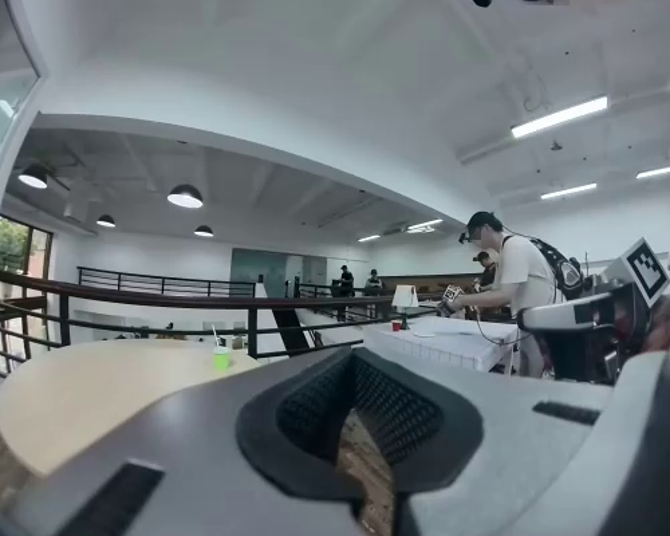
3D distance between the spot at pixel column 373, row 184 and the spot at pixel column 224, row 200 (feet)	19.6
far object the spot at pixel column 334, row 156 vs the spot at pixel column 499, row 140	spot at pixel column 499, row 140
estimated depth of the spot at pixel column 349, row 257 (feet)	25.4
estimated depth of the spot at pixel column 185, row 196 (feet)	7.9
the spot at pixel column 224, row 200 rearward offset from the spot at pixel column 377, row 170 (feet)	13.4
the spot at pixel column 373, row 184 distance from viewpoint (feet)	6.7
